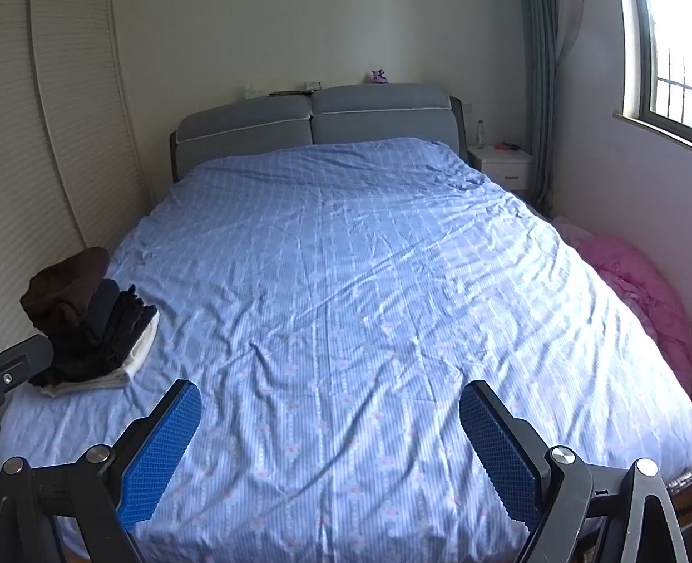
**Point to a white nightstand, then give the depth in m.**
(501, 165), 2.06 m

**how far away is pixel (601, 372) from the camera in this shot**
It's about 0.56 m away.

**What distance is there between pixel (151, 126) and pixel (336, 99)?**
Approximately 1.40 m.

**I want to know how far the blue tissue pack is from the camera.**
I can't tell, because I don't see any blue tissue pack.

